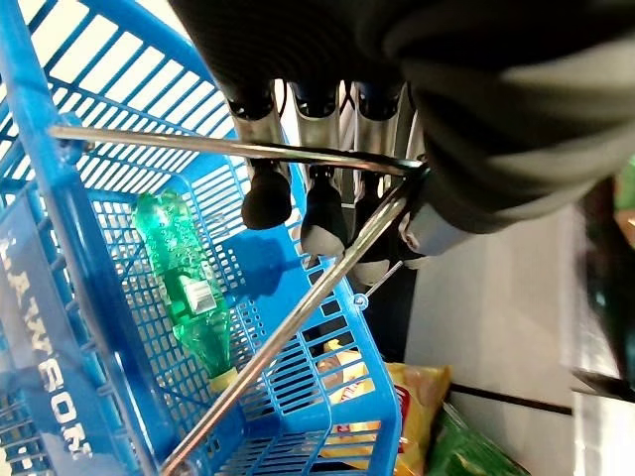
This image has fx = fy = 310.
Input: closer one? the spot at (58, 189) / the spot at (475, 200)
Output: the spot at (475, 200)
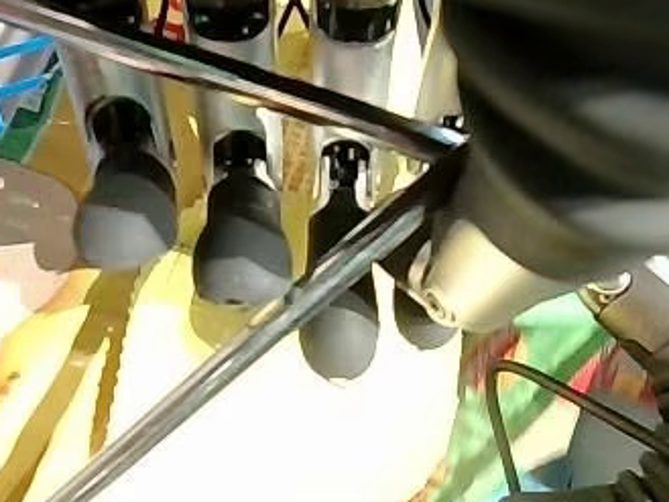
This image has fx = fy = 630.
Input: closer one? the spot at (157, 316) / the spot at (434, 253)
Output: the spot at (434, 253)
